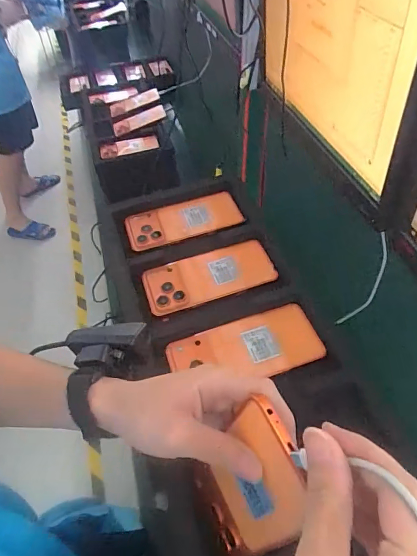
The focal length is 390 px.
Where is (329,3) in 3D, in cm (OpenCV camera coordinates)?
(12.8, -29.0, 41.6)

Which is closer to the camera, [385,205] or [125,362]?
[125,362]

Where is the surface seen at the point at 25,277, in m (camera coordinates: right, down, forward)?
(-0.913, -0.001, 1.965)

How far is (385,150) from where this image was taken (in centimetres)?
39.7

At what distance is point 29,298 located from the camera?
1.944 m

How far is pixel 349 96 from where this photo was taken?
42.0 centimetres

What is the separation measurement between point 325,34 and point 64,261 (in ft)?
5.870

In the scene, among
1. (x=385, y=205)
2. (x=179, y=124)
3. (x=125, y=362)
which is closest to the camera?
(x=125, y=362)

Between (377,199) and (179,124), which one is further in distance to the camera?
(179,124)

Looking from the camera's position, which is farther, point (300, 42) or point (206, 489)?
point (300, 42)

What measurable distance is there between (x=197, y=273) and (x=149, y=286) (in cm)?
6.4

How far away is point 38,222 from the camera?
2.120 m

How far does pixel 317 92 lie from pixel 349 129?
80 millimetres

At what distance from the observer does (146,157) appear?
1.065 metres

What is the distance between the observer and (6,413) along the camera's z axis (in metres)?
0.366

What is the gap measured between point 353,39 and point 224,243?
0.884ft

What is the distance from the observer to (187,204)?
1.913 ft

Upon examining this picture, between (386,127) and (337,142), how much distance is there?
0.099 meters

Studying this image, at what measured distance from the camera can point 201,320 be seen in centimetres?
46.3

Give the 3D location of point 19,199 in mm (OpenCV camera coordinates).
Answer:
(-1031, -430, 2145)

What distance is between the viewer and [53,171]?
232.3 cm

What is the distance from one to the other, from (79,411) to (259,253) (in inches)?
11.85

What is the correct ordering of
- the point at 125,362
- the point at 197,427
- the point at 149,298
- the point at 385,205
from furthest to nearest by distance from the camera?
the point at 149,298 → the point at 385,205 → the point at 125,362 → the point at 197,427
